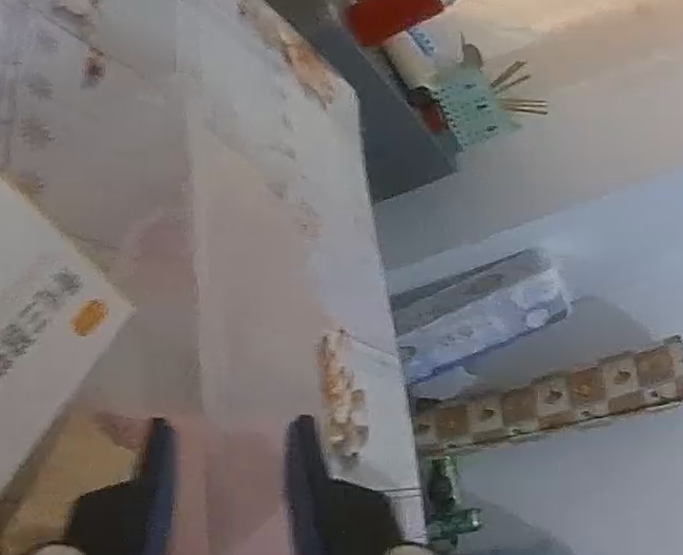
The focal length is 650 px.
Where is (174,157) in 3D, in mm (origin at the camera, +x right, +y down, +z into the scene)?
(-78, -57, 297)

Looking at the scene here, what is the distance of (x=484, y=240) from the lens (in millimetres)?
1452

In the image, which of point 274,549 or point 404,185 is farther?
point 404,185

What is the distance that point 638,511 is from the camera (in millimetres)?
1580

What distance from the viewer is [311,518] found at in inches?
3.76

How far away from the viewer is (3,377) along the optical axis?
0.442 feet

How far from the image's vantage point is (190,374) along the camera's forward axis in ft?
0.856

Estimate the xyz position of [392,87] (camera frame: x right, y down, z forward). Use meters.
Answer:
(0.094, -0.321, 1.077)

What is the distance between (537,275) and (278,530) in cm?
127.4

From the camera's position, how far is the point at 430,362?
1618mm

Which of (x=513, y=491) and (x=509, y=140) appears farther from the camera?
(x=513, y=491)

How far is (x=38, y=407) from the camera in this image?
5.44 inches

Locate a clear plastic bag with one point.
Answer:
(253, 294)

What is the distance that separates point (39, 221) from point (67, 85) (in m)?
0.105

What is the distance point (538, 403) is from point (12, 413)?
5.493ft

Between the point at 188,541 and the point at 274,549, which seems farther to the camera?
the point at 274,549

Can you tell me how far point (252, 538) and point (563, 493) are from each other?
1.659 meters

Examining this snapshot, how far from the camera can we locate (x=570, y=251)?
154.4 cm
